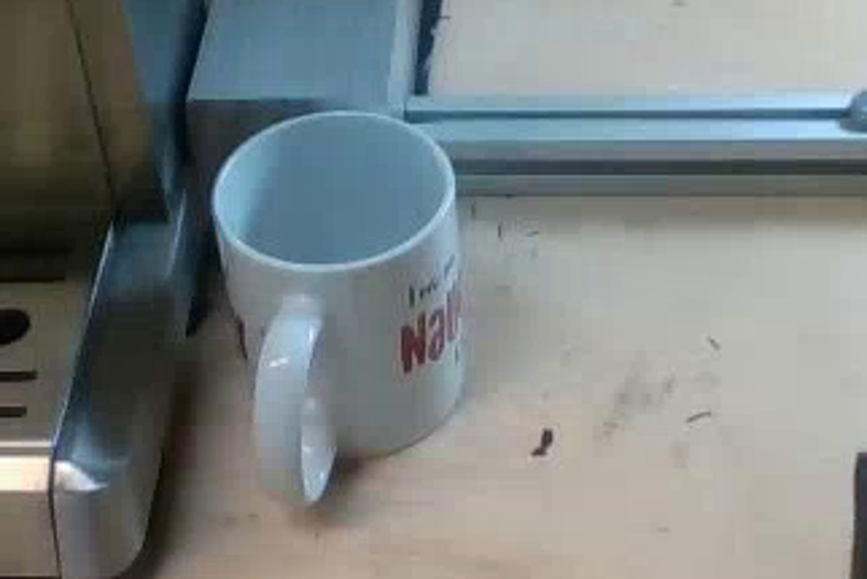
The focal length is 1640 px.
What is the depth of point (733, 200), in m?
0.662
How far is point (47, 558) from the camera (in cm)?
53.2
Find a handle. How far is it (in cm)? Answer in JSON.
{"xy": [294, 437], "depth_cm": 51.2}
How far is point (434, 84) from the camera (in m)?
0.740
